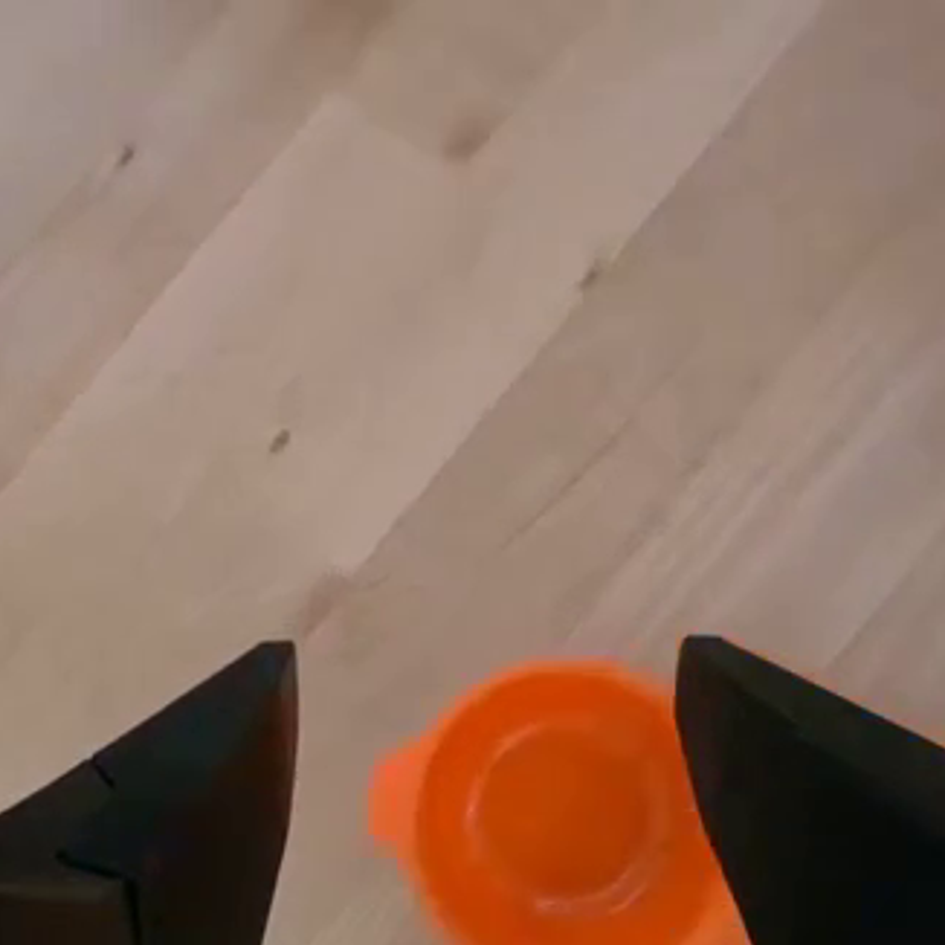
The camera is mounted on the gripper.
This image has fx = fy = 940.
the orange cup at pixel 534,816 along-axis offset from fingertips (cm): 6.3
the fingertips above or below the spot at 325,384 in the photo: below
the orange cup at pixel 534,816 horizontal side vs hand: right
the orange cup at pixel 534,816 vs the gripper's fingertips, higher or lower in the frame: lower
